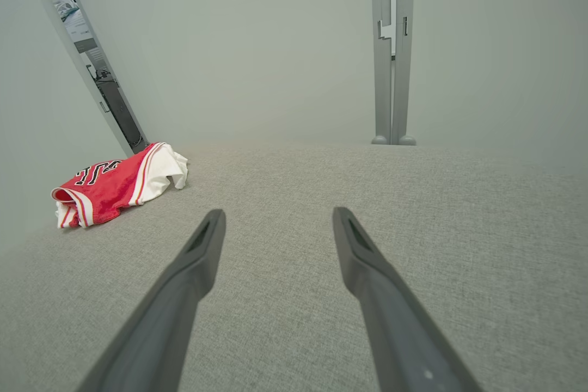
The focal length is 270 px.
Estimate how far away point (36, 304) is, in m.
0.29
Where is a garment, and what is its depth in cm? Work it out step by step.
Location: (112, 185)
Opposite edges: (57, 209), (186, 159)
Span in pixels = √((186 - 57)² + (209 - 159)²) = 138 px
True span ≈ 22.0 cm
Depth = focal length × true span / span in pixels = 270 × 22.0 / 138 = 43.0 cm
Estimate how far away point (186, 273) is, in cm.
7.7
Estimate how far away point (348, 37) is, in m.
0.61
